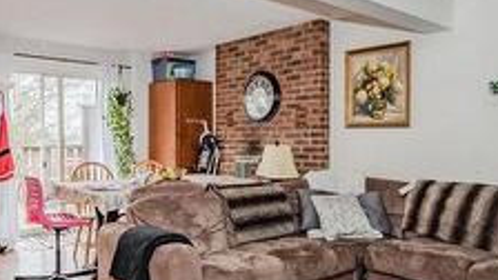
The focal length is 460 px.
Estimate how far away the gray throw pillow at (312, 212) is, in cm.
364.5
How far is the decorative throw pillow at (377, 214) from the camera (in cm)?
363.1
